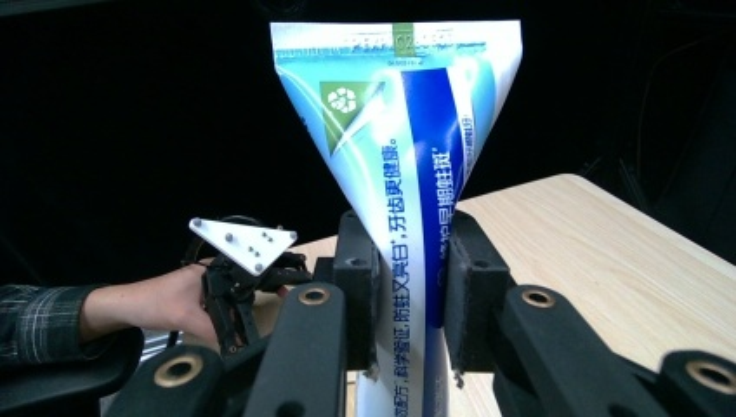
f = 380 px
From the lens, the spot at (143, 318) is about 36 centimeters away.
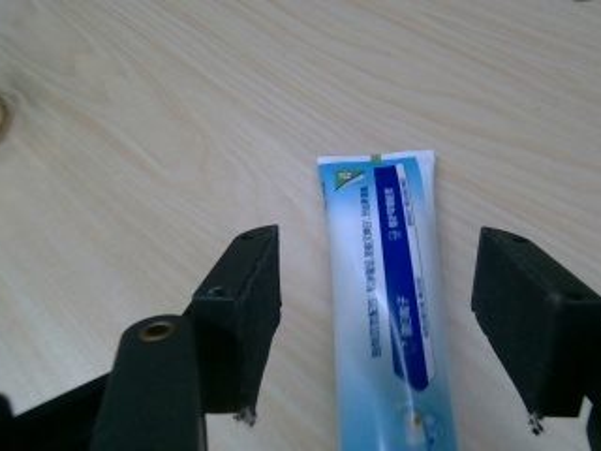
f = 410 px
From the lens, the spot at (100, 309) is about 19 centimeters away.
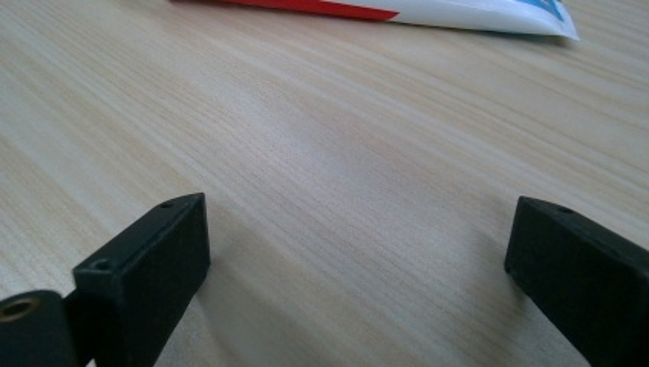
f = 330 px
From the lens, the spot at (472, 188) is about 11 centimeters away.
